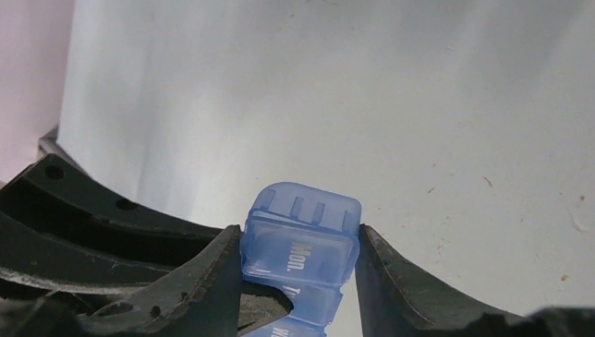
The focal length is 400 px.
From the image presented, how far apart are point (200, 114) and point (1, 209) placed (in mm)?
260

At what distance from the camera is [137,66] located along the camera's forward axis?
1.518ft

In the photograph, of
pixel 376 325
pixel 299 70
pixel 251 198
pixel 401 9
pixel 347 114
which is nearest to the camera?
pixel 376 325

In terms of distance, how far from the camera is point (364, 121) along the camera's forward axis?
30.1cm

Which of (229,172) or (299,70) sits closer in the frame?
(299,70)

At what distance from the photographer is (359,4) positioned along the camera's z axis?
295mm

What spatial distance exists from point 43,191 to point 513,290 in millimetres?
267

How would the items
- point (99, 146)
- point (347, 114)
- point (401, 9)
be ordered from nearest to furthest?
point (401, 9) → point (347, 114) → point (99, 146)

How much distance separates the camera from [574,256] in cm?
22.7

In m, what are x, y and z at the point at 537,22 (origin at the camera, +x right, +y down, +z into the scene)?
(0.139, -0.084, 0.231)

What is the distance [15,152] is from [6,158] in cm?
1.3

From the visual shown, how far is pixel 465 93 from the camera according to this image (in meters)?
0.26

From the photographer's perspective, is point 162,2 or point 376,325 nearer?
point 376,325

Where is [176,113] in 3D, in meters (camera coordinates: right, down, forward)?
(-0.129, -0.059, 0.429)

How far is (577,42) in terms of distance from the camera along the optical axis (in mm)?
220

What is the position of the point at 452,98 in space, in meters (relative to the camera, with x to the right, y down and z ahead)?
(0.102, -0.046, 0.262)

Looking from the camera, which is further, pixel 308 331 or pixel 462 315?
pixel 308 331

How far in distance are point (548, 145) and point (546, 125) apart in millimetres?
12

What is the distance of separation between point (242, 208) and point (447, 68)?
22.0 cm

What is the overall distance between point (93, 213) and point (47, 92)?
1.716ft

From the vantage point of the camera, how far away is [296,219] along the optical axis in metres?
0.13

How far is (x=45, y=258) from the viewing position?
0.476ft

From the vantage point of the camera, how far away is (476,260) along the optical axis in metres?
0.26
